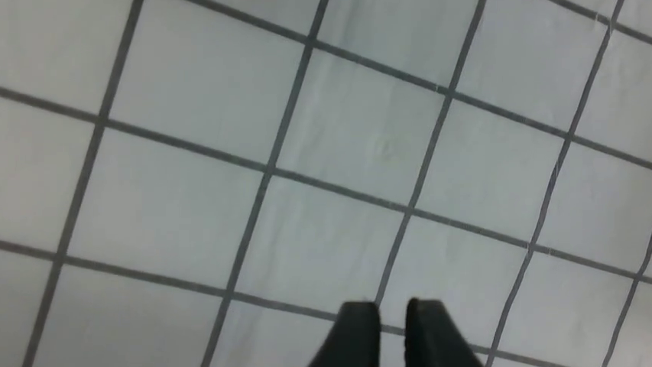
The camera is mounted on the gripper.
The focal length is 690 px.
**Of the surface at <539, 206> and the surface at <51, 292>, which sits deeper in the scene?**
The surface at <539, 206>.

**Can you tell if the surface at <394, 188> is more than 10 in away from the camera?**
No.

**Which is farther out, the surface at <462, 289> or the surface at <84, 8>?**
The surface at <462, 289>.

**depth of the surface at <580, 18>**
8.8 in.

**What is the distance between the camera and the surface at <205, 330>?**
8.3 in.

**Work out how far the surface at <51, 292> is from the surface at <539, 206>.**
6.1 in.

